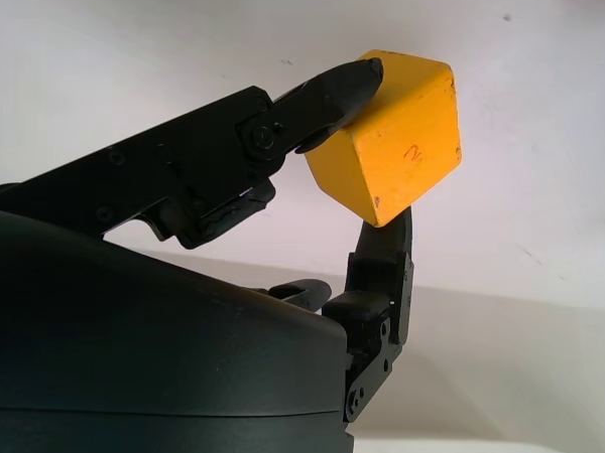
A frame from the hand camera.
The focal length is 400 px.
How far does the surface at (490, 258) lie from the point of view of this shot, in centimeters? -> 49.1 cm.
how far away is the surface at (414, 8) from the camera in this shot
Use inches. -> 7.7 in.
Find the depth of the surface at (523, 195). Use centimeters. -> 35.2 cm.
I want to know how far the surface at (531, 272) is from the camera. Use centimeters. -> 52.7 cm.
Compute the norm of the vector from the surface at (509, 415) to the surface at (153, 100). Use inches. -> 32.3 in.
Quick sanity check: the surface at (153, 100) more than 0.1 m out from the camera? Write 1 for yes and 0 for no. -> 1
